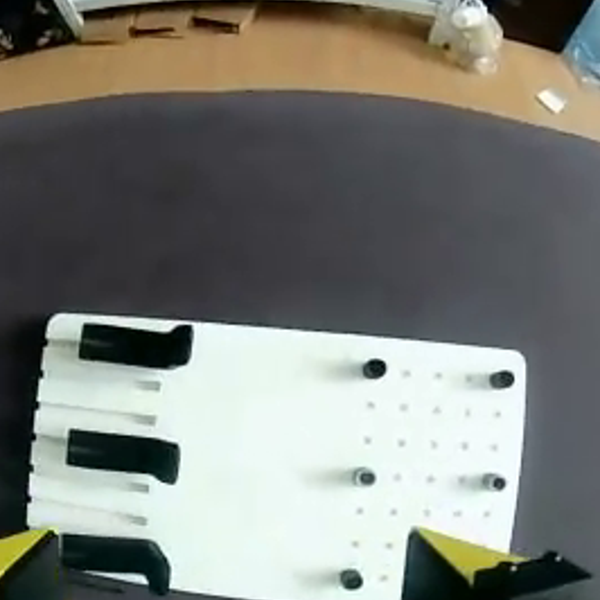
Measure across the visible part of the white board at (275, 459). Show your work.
Physical span ~ 15.6 cm
Endpoints: (264, 599), (286, 331)
Apparent span = sqrt((286 - 264)**2 + (599 - 331)**2) = 269 px
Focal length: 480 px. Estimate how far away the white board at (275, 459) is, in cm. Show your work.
Depth = focal length * physical span / apparent span = 480 * 15.6 / 269 = 27.8 cm
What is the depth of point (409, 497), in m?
0.254
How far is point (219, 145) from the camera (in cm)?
29.9
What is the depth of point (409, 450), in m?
0.257
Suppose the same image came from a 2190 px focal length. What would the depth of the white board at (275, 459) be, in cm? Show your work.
Depth = focal length * physical span / apparent span = 2190 * 15.6 / 269 = 127.0 cm
